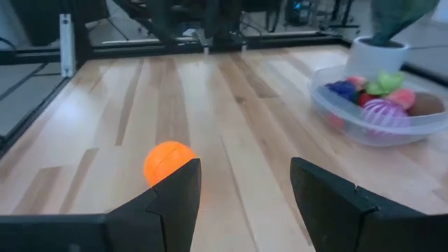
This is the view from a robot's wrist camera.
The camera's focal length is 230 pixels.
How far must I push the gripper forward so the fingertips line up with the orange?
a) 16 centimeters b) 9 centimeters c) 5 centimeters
b
